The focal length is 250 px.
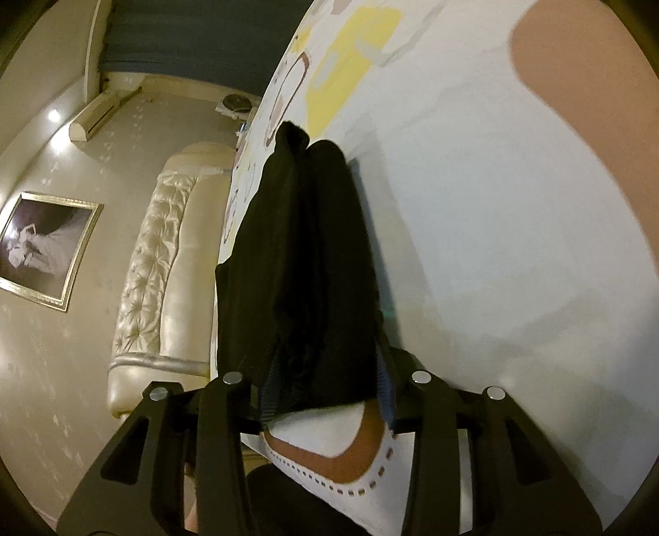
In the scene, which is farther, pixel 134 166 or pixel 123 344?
pixel 134 166

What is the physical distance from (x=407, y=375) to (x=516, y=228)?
6.1 centimetres

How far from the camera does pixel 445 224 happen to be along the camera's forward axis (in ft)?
0.294

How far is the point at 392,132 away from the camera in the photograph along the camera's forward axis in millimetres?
126

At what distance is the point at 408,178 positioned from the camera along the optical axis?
112 mm

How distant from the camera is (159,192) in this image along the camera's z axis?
142.1 cm

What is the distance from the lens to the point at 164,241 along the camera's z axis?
1262 millimetres

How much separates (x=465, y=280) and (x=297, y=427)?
0.178 m

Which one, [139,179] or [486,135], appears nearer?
[486,135]

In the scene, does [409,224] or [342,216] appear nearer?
[409,224]

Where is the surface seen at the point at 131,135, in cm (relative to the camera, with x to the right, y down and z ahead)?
(-205.0, -134.1, 173.9)

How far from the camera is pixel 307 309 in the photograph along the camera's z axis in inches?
4.56

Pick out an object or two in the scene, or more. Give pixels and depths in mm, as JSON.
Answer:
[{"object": "cream tufted headboard", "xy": [165, 264], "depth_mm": 1196}, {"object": "pants", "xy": [305, 264], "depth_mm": 124}]

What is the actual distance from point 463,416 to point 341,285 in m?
0.076

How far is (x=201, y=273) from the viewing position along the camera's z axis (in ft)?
3.967

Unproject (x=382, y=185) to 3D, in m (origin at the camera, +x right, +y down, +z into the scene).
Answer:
(0.028, -0.043, 0.130)

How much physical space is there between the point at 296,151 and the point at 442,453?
167 mm

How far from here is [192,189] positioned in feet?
4.765
